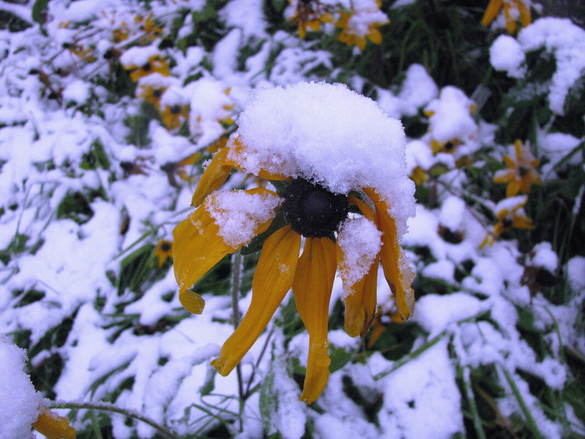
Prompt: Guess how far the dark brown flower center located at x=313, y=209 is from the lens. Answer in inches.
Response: 4.2 in

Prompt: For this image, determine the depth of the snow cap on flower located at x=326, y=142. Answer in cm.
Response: 9.8 cm

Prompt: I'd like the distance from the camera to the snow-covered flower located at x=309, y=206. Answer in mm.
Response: 107 mm

